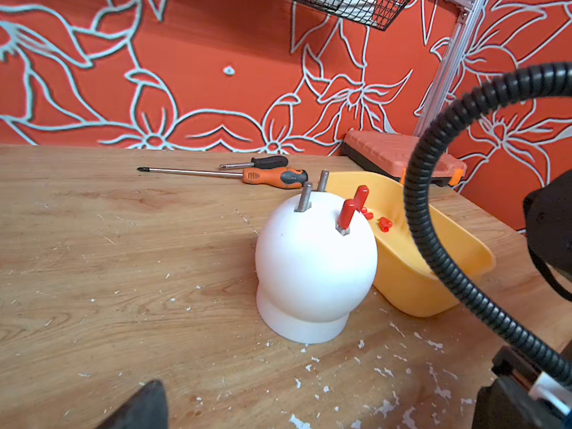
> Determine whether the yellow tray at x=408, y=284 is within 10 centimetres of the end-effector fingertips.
no
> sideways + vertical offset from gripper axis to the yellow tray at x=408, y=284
right by 8.9 centimetres; down by 14.8 centimetres
